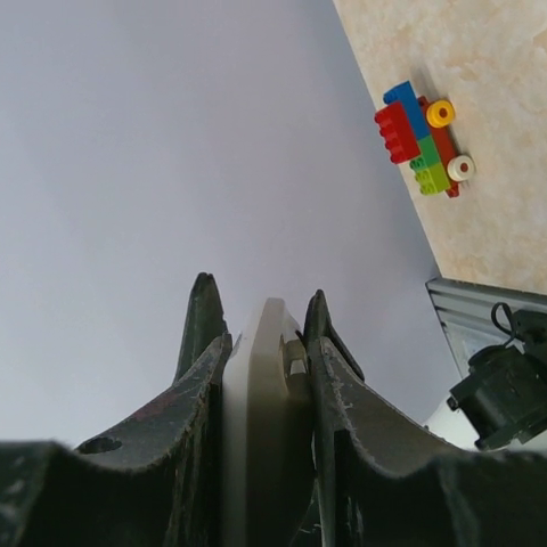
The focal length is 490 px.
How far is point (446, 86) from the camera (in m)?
0.53
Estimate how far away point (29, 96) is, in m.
0.65
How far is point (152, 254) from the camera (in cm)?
69.8
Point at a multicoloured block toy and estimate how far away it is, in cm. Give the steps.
Pixel: (414, 120)
Edges: (403, 83), (442, 190)
Span in pixels = √((442 − 403)² + (190 − 83)²) = 114 px
Physical span ≈ 12.6 cm
Depth = focal length × physical span / span in pixels = 490 × 12.6 / 114 = 54.2 cm
